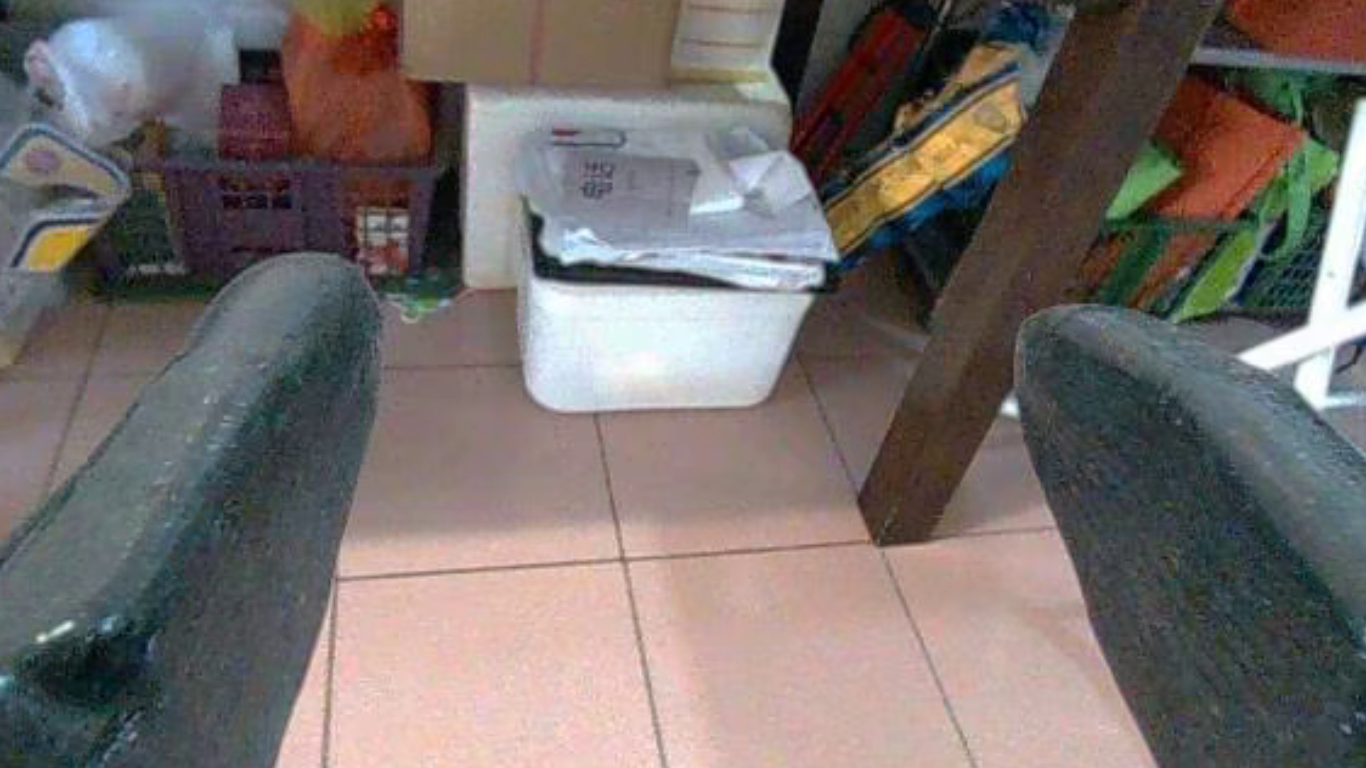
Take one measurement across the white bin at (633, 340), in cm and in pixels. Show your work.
True size ≈ 30.4 cm
Edges: (517, 312), (779, 375)
Size in the image = √((779 - 517)² + (375 - 312)²) = 269 px
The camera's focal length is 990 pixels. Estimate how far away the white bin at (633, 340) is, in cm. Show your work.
Depth = focal length × true size / size in the image = 990 × 30.4 / 269 = 111.9 cm
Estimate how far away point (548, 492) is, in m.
1.01
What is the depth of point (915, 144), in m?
1.05
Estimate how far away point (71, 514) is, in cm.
6.2
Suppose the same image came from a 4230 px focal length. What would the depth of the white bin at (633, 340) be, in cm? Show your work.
Depth = focal length × true size / size in the image = 4230 × 30.4 / 269 = 478.0 cm
